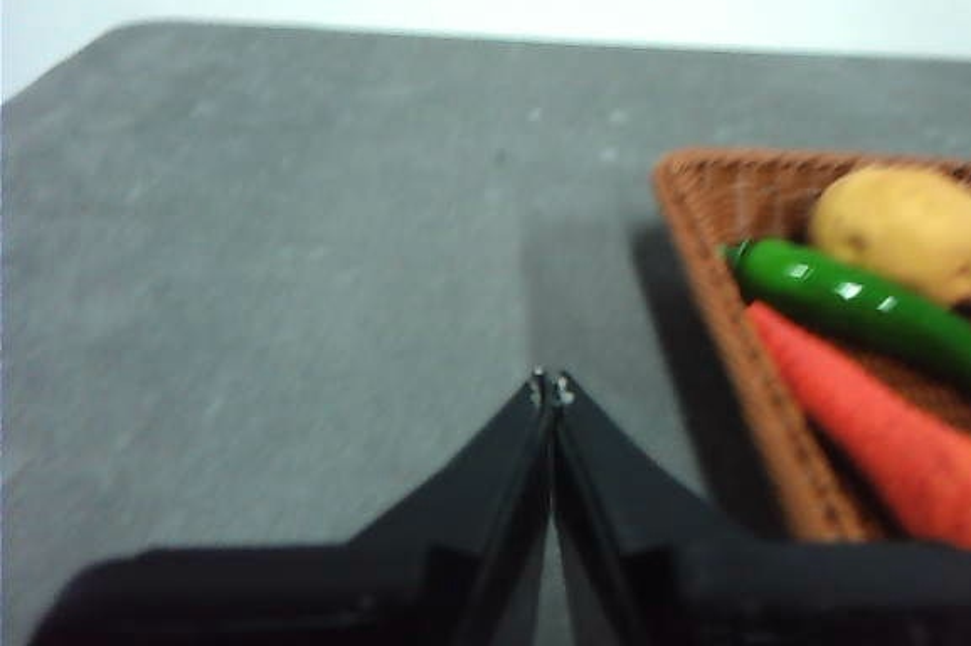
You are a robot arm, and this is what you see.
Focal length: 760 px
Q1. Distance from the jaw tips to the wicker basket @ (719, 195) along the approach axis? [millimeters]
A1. 276 mm forward.

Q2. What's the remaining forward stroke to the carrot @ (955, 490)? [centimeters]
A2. 8.8 cm along the approach axis.

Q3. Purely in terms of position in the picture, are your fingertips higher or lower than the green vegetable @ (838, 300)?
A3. The fingertips are lower in the picture.

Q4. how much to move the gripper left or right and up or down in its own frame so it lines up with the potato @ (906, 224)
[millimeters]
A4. Aligning the claw with the potato @ (906, 224) in the end effector's frame takes 158 mm to the right and 42 mm down.

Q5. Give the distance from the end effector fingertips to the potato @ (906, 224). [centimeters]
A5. The gap is 27.5 cm.

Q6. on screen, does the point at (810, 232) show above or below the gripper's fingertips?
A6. In the camera image, the point at (810, 232) is above the gripper's fingertips.

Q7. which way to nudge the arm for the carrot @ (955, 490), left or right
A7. That's right.

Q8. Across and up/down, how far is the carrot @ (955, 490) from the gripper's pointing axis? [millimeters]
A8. The sideways and vertical offset from the gripper's axis to the carrot @ (955, 490) is 122 mm to the right and 82 mm down.

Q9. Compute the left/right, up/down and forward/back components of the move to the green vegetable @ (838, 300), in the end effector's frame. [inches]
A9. Go 4.9 in to the right, 2.7 in down and 7.8 in forward.

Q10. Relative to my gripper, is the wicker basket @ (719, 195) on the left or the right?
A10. That's right.

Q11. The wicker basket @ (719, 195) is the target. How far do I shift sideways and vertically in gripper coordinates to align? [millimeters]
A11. The in-plane displacement from the gripper axis to the wicker basket @ (719, 195) amounts to 86 mm to the right and 45 mm down.

